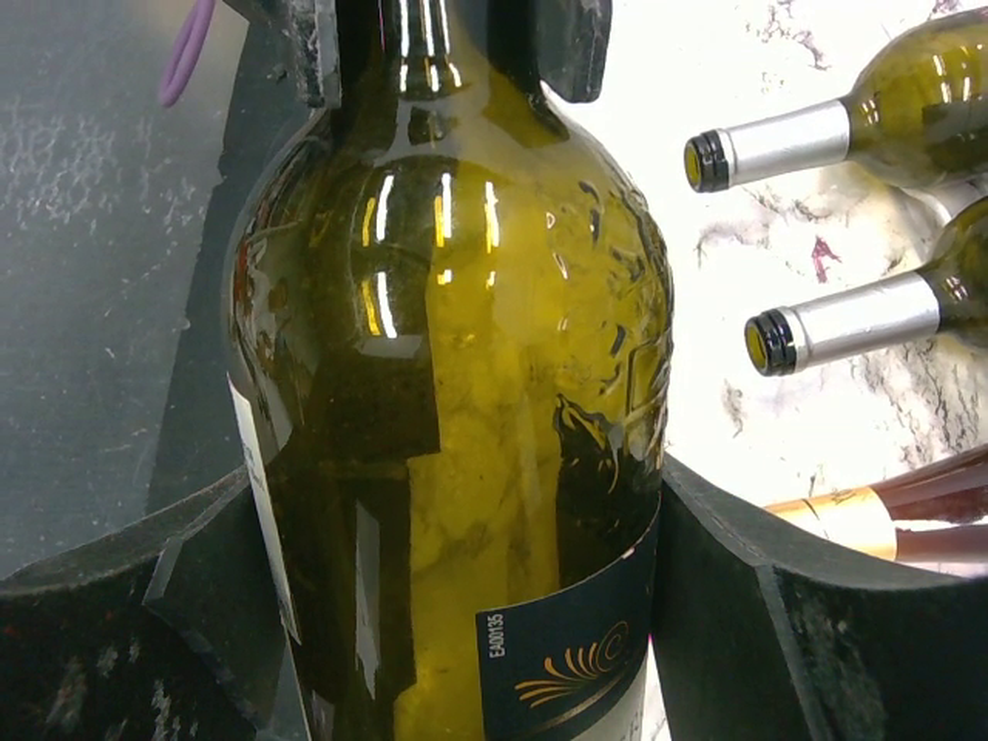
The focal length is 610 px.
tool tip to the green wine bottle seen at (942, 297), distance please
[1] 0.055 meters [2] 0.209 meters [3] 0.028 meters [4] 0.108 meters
2
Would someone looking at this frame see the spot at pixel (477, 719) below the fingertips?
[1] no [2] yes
2
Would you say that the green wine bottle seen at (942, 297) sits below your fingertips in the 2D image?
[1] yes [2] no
2
